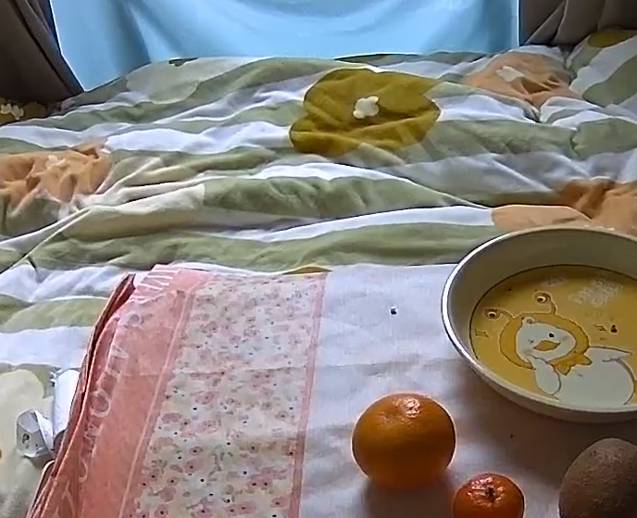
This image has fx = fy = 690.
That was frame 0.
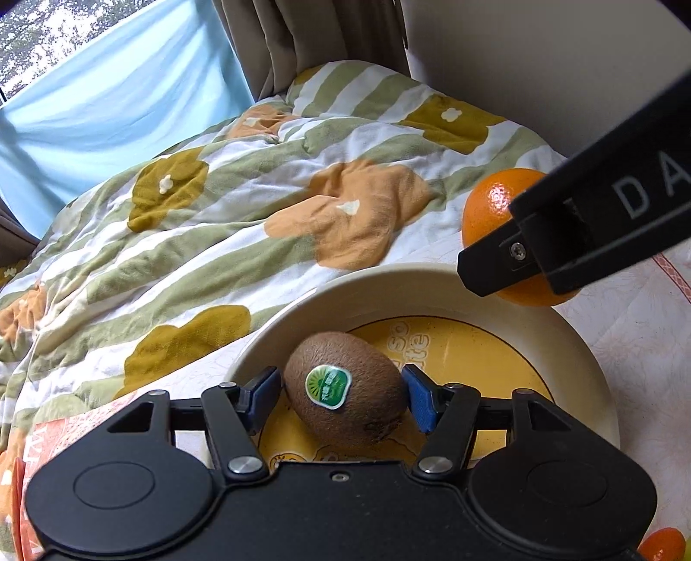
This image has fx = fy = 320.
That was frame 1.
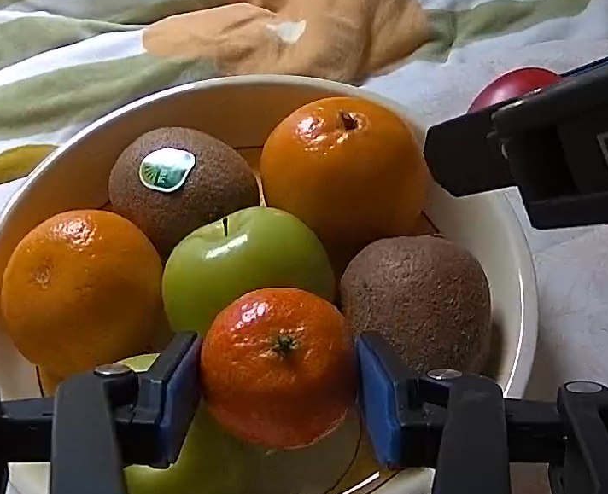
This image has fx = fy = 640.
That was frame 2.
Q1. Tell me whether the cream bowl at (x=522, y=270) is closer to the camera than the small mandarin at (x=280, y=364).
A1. no

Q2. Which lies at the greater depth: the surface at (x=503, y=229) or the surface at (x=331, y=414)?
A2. the surface at (x=503, y=229)

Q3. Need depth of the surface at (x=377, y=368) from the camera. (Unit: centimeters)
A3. around 12 centimetres

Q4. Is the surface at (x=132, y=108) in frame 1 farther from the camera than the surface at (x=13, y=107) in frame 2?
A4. yes

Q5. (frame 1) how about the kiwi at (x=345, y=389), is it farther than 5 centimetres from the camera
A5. yes

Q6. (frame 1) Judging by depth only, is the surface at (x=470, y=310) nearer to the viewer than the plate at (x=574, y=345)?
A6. no

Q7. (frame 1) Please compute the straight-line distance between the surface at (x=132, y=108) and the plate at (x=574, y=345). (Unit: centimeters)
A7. around 140 centimetres

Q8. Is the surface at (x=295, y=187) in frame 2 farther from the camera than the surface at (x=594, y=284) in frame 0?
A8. no

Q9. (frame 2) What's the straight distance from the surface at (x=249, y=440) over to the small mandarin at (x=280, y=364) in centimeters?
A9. around 2 centimetres

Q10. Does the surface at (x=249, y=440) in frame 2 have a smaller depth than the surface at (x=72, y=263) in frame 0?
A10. yes

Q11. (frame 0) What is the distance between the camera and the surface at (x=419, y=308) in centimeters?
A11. around 52 centimetres

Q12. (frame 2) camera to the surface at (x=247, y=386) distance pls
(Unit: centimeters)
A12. around 13 centimetres

